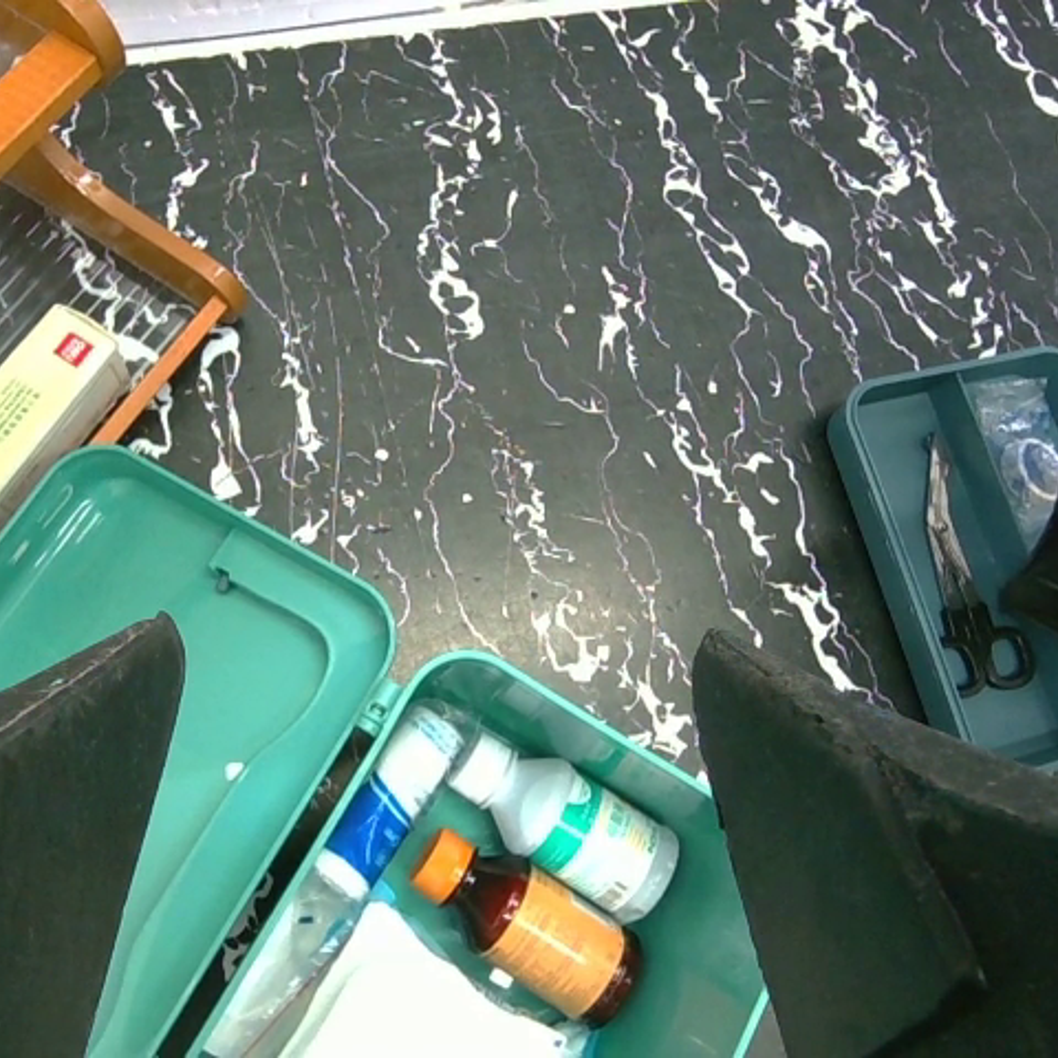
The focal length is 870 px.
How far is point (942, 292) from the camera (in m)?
0.52
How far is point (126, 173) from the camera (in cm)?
46.2
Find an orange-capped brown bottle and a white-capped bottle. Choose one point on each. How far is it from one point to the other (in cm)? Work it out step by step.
Orange-capped brown bottle: at (558, 946), depth ≈ 34.9 cm
White-capped bottle: at (558, 816), depth ≈ 36.3 cm
Difference across the image ≈ 4.9 cm
Depth difference = 36.3 - 34.9 = 1.4 cm
Distance = √(difference across the image² + depth difference²) = √(4.9² + 1.4²) = 5.1 cm
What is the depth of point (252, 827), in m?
0.31
